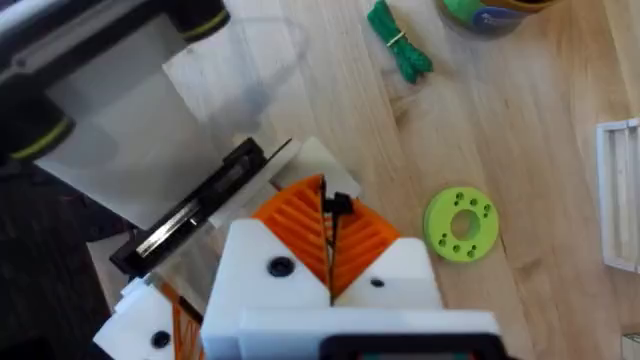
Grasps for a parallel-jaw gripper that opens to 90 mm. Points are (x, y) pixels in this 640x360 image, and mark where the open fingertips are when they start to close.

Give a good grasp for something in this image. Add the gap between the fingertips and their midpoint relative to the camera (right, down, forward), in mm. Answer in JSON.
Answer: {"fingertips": [[416, 233], [454, 220]], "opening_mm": 50, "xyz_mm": [132, 62, 434]}

